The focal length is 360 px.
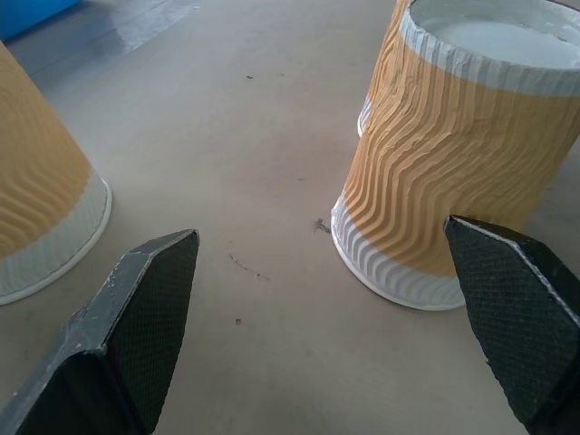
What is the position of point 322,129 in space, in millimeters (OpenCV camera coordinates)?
(18, -50, 198)

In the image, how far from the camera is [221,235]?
149mm

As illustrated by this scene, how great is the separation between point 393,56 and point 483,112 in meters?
0.033

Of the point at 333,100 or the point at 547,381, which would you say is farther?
the point at 333,100

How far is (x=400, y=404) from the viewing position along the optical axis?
107 millimetres

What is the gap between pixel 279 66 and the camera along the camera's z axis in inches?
9.59

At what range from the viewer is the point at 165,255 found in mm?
80

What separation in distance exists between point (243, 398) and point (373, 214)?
2.82 inches

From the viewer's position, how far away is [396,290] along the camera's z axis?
0.425 ft

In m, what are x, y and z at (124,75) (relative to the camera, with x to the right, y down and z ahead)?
(-0.110, -0.095, 0.236)

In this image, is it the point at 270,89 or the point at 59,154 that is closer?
the point at 59,154

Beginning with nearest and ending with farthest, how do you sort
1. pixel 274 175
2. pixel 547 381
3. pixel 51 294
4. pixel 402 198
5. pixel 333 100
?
pixel 547 381 < pixel 402 198 < pixel 51 294 < pixel 274 175 < pixel 333 100

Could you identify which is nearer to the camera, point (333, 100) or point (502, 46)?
point (502, 46)

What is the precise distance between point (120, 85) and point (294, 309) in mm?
190

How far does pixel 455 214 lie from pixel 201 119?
0.492 feet

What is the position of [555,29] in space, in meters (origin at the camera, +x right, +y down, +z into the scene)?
(0.074, -0.053, 0.099)

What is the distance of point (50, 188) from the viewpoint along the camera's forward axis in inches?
5.09

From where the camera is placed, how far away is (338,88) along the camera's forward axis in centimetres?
22.6

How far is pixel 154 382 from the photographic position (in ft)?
0.232

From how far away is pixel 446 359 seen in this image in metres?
0.116

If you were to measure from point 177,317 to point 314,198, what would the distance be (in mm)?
93

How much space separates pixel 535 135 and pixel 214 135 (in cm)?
14.9

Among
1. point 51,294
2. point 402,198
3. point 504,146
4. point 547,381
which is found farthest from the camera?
point 51,294
